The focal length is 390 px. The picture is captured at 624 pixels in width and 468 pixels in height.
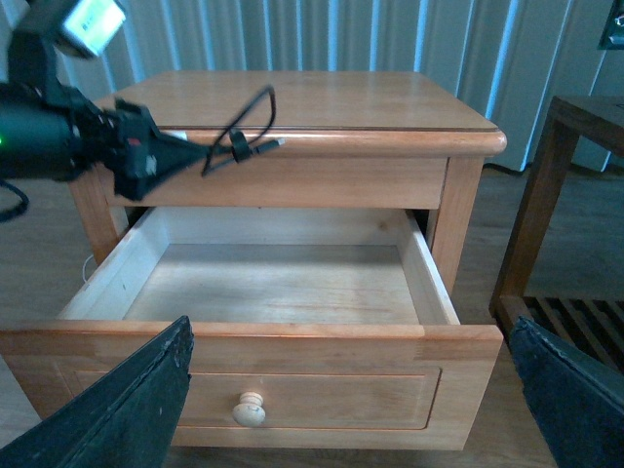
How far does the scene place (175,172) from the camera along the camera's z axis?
30.7cm

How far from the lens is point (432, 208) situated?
43.2 cm

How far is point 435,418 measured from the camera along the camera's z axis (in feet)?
1.046

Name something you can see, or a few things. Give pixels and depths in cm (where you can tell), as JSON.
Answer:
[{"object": "looped cable", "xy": [240, 136]}, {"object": "darker wooden side table", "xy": [558, 160], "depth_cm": 65.2}, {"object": "open drawer", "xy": [244, 331], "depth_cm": 27.2}]

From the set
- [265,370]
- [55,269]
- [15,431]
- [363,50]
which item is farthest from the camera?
[363,50]

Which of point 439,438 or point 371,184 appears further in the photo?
point 371,184

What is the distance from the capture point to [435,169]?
40.5 centimetres

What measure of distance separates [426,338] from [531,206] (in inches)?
21.84

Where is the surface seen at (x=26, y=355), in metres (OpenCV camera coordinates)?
(-0.215, 0.088, 0.289)

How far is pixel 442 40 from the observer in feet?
4.397

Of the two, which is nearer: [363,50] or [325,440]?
[325,440]

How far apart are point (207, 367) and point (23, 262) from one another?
1.058 m

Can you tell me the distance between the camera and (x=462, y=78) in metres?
1.425

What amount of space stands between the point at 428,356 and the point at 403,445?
0.113 m

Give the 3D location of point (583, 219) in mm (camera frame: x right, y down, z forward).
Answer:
(881, -62, 1251)

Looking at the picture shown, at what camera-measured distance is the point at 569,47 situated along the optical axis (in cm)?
126.9

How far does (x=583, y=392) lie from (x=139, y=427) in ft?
0.284

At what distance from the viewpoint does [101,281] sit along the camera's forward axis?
0.385 metres
